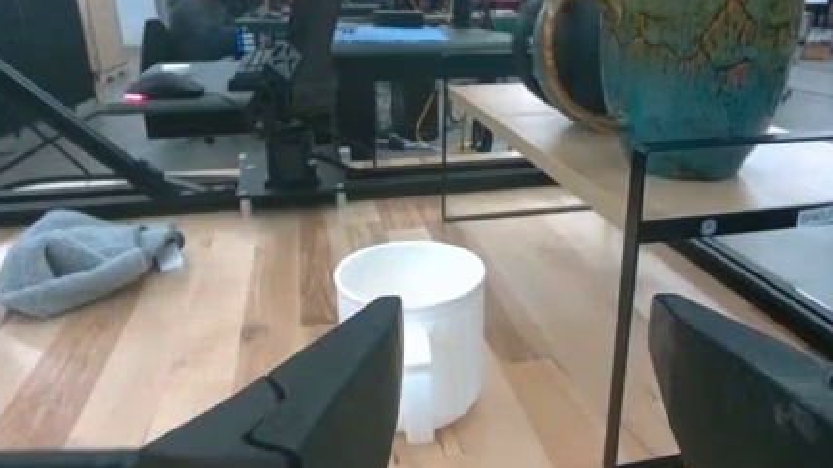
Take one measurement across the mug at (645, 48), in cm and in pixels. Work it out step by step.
True size ≈ 12.5 cm
Edge pixels: (534, 55), (795, 39)
Size in pixels = √((795 - 534)² + (55 - 39)²) = 261 px
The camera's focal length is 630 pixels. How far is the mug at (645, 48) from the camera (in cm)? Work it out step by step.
Depth = focal length × true size / size in pixels = 630 × 12.5 / 261 = 30.2 cm
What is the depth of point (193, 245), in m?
0.629
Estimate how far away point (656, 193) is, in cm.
31.5
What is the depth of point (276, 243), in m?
0.635
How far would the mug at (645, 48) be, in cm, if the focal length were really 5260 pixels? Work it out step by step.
Depth = focal length × true size / size in pixels = 5260 × 12.5 / 261 = 251.9 cm
